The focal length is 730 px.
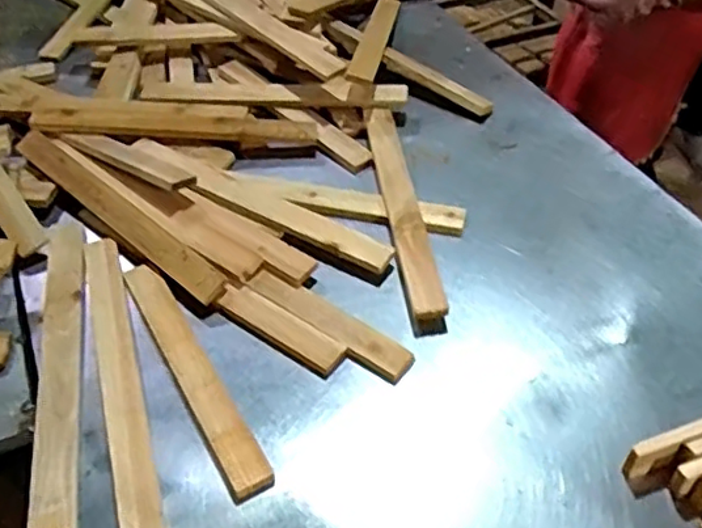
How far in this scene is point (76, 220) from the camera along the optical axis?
1.123 metres

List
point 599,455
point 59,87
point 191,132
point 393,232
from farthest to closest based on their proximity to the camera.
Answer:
point 59,87 > point 191,132 > point 393,232 > point 599,455

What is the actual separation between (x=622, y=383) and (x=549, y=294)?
16.4 centimetres

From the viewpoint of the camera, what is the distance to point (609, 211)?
115.6 cm

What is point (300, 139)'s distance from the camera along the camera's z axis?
49.72 inches

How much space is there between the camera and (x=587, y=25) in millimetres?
1492

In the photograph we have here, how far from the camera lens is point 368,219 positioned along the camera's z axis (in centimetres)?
114.0

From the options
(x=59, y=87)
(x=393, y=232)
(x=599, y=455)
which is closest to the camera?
(x=599, y=455)

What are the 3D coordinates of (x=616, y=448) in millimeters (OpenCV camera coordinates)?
(312, 217, 881)

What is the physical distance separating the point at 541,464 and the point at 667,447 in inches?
5.43

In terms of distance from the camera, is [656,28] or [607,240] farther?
[656,28]

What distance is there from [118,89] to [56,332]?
1.866ft

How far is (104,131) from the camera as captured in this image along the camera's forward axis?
125.6 cm

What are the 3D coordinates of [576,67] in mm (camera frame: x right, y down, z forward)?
(471, -410, 1535)

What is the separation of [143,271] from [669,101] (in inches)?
41.23

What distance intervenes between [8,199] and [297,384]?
0.535 metres

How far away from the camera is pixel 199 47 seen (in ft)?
4.726

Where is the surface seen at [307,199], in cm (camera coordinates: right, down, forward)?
(-7.0, -10.2, 115.7)

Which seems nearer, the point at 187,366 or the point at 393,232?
the point at 187,366

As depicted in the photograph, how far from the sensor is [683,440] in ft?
2.720

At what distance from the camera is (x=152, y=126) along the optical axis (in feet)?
4.226

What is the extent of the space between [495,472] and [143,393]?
1.433ft

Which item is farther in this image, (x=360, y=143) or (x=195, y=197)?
(x=360, y=143)
